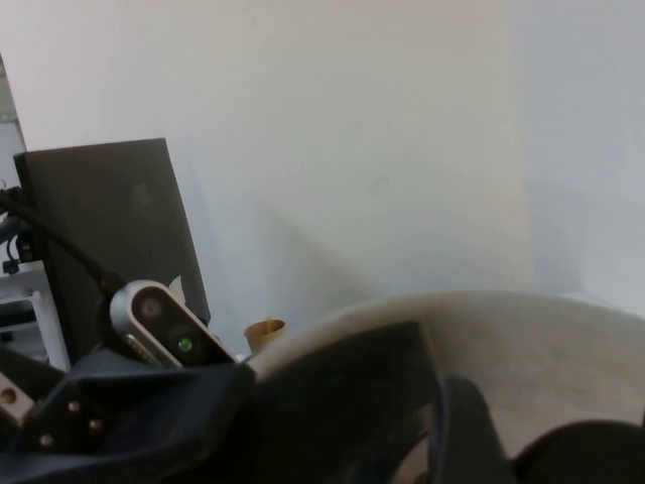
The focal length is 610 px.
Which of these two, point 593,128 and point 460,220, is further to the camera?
point 460,220

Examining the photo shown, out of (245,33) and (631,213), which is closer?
(631,213)

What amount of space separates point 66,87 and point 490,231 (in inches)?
35.79

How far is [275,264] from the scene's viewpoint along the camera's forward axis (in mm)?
1303

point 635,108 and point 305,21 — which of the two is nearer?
point 635,108

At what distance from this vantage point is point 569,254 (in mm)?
1167

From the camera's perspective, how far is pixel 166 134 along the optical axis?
1238mm

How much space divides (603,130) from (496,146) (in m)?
0.305

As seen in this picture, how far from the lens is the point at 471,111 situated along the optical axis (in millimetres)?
1240

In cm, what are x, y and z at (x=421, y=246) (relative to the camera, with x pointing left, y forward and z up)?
(-21.6, 130.1, 1.8)

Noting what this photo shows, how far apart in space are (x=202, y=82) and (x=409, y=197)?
47.9 cm

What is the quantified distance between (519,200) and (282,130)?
513mm

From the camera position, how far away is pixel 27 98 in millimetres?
1220

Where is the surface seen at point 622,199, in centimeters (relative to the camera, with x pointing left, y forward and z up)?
(-47.1, 96.3, 8.8)

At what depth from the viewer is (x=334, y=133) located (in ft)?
4.077

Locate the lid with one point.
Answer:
(544, 343)

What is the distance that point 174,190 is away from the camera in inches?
40.61

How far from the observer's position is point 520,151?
1256 mm
